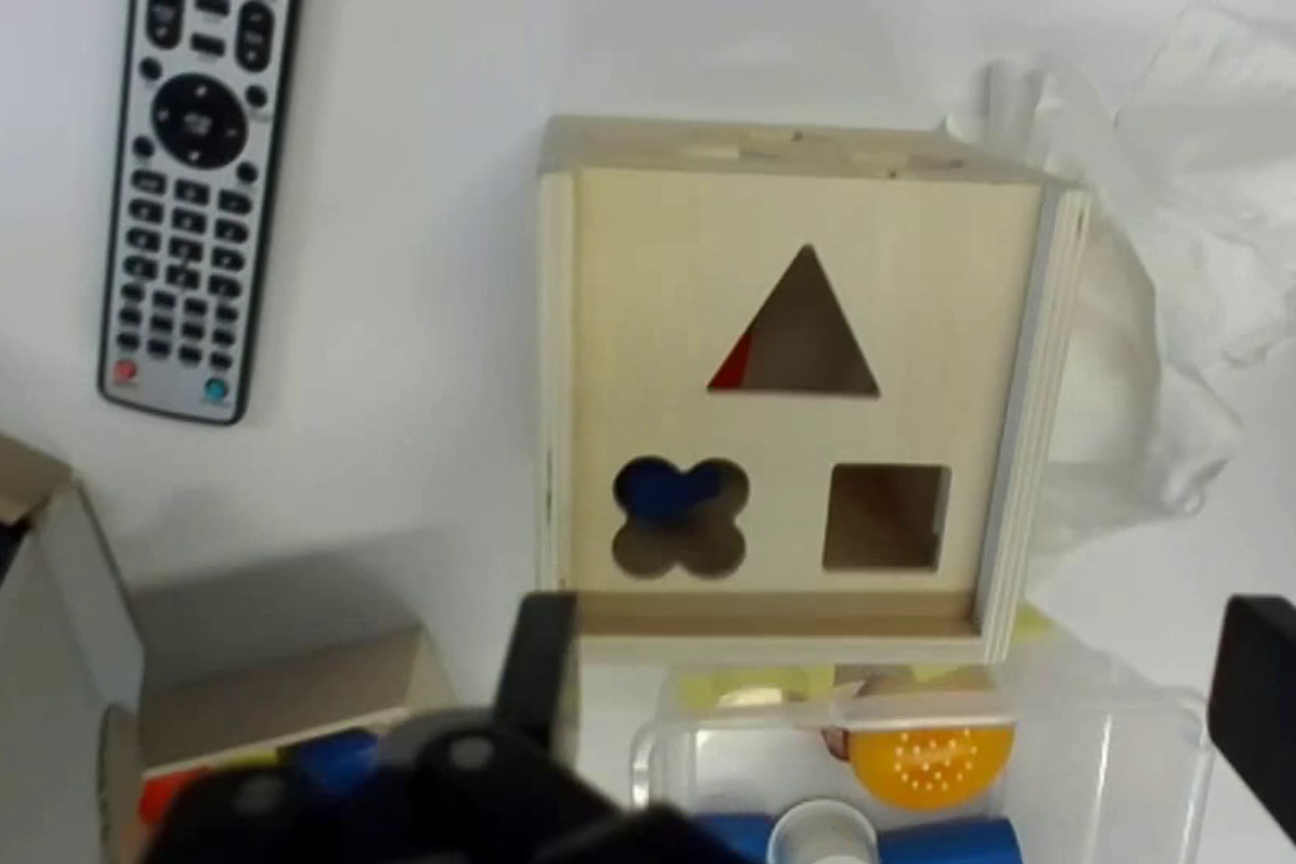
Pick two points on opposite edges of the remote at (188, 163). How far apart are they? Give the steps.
Physical size ≈ 4.9 cm
Edges: (118, 154), (275, 175)
Size in pixels = √((275 − 118)² + (175 − 154)²) = 158 px
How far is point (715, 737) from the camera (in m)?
0.522
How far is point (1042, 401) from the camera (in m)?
0.330
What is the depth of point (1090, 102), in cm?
41.9
